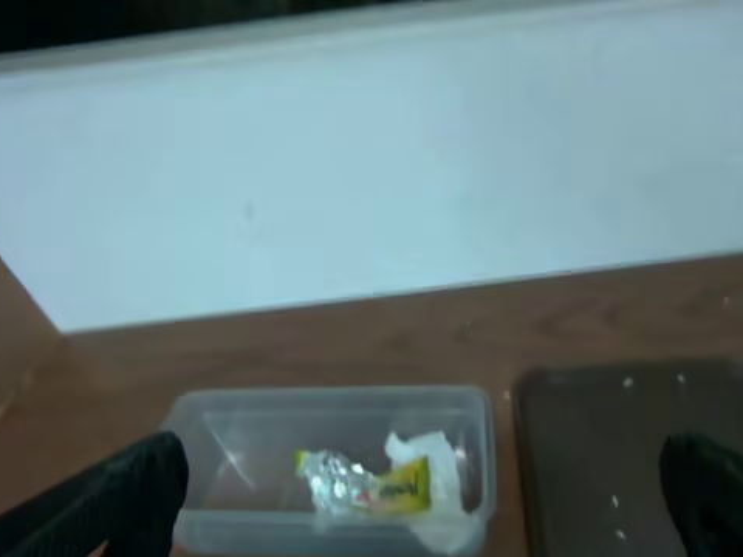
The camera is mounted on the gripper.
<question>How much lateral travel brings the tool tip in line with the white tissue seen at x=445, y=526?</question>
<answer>Right: 0.6 inches</answer>
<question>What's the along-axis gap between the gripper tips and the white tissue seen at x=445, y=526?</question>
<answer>8.3 inches</answer>
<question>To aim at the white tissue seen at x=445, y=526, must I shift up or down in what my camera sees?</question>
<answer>Down</answer>
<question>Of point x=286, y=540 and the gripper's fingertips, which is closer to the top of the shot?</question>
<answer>The gripper's fingertips</answer>
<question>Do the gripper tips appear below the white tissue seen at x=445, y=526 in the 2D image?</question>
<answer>No</answer>
